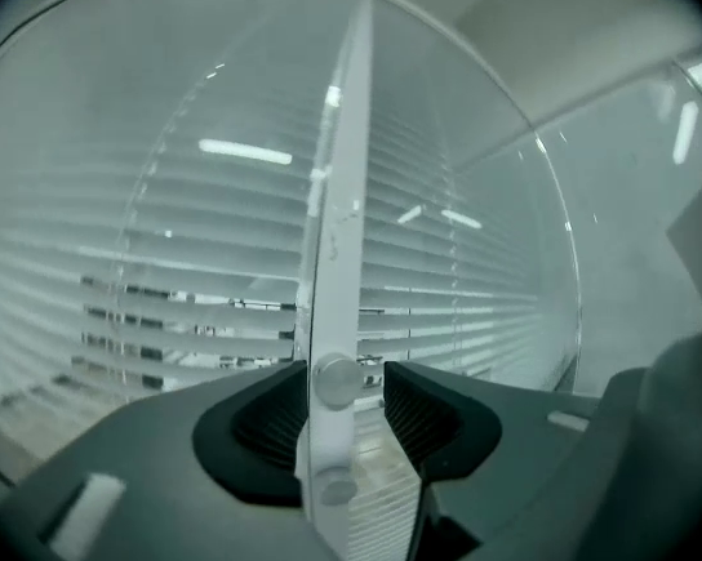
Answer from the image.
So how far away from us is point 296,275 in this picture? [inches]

5.6 inches

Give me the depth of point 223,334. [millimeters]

119 millimeters

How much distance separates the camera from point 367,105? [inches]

6.4 inches

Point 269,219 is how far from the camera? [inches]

5.3 inches

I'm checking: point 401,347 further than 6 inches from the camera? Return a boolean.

true

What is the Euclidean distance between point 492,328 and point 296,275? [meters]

0.289 meters

